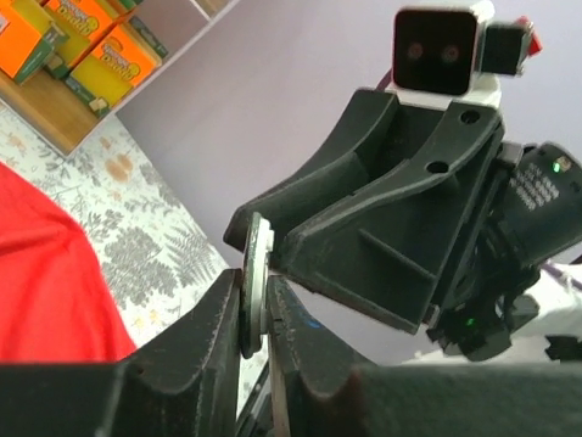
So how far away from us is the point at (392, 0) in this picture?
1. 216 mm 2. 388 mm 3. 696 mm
3
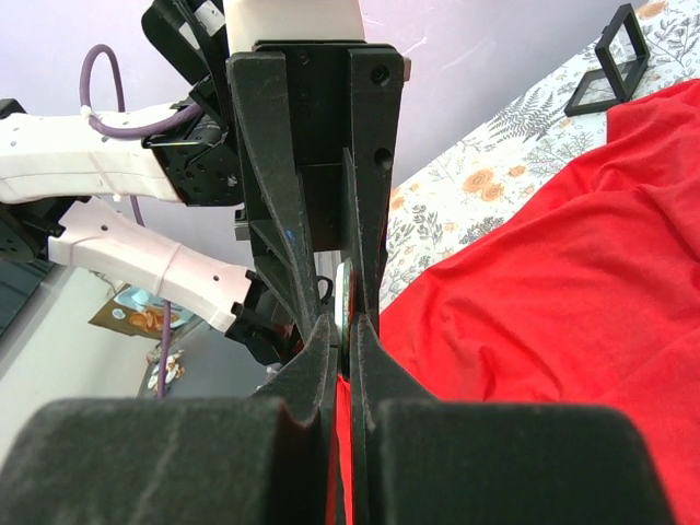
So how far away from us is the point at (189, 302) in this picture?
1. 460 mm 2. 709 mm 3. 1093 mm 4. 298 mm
1
